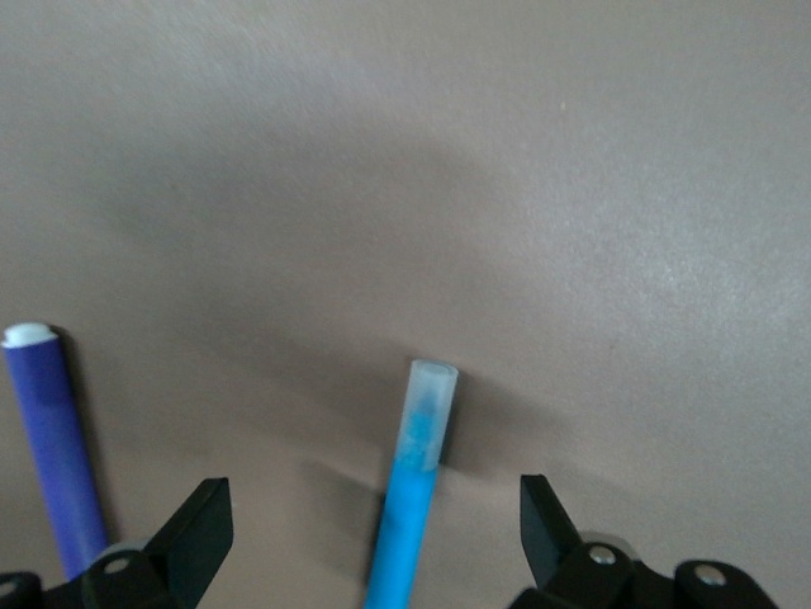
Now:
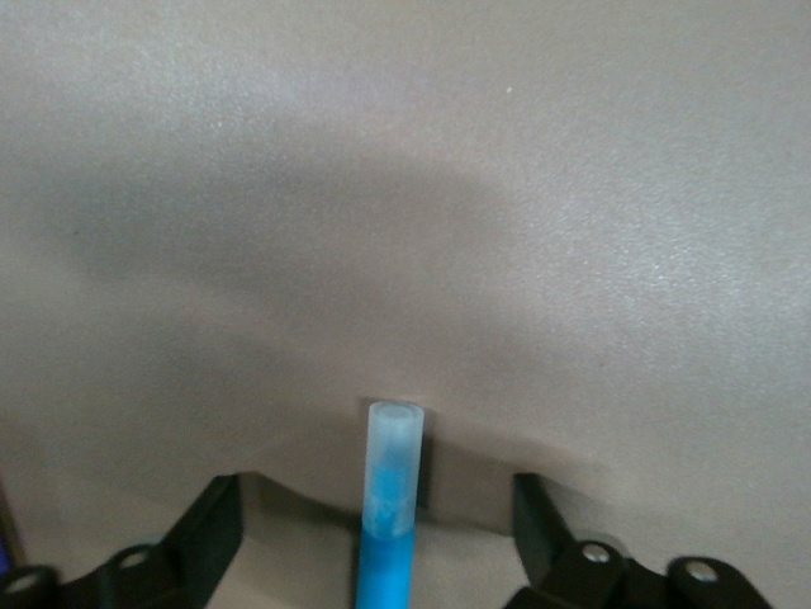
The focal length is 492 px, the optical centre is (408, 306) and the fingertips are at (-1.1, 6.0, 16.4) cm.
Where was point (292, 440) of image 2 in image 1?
[340, 384]
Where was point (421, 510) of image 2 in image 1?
[444, 455]
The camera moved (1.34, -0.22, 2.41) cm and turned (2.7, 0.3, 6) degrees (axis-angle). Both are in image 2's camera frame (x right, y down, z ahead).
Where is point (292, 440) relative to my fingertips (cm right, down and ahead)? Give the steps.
Match in image 1: (340, 384)
Lens distortion: small
With the camera's turn undone = (340, 384) rotated by (-2.7, -0.3, -6) degrees = (347, 415)
Parallax in x = 347 - 292 = 55 px
Pixels from centre = 347 - 408 = -61 px
Depth = (focal length × move right - pixels from centre × move ahead) / parallax = (492 × 1.34 - (-61) × 2.41) / 55 = (659.28 - (-147.01)) / 55 = 806.29 / 55 = 14.7 cm
Right of the camera = (x - centre x) × depth / focal length = (292 - 408) × 14.7 / 492 = -3.5 cm
Down from the camera = (y - centre y) × depth / focal length = (440 - 306) × 14.7 / 492 = 4.0 cm
Offset = (right, down, depth) - fingertips = (-3.5, 4.0, 14.7) - (-1.1, 6.0, 16.4) = (-2.4, -2.0, -1.7) cm
Between the fingers? no
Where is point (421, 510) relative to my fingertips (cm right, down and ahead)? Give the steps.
Match in image 1: (444, 455)
Lens distortion: small
With the camera's turn undone = (444, 455) rotated by (-2.7, -0.3, -6) degrees = (459, 476)
Parallax in x = 459 - 421 = 38 px
Pixels from centre = 459 - 408 = 51 px
Depth = (focal length × move right - pixels from centre × move ahead) / parallax = (492 × 1.34 - 51 × 2.41) / 38 = (659.28 - 122.91) / 38 = 536.37 / 38 = 14.1 cm
Right of the camera = (x - centre x) × depth / focal length = (421 - 408) × 14.1 / 492 = 0.4 cm
Down from the camera = (y - centre y) × depth / focal length = (510 - 306) × 14.1 / 492 = 5.8 cm
Offset = (right, down, depth) - fingertips = (0.4, 5.8, 14.1) - (-1.1, 6.0, 16.4) = (1.5, -0.2, -2.3) cm
Between the fingers? yes
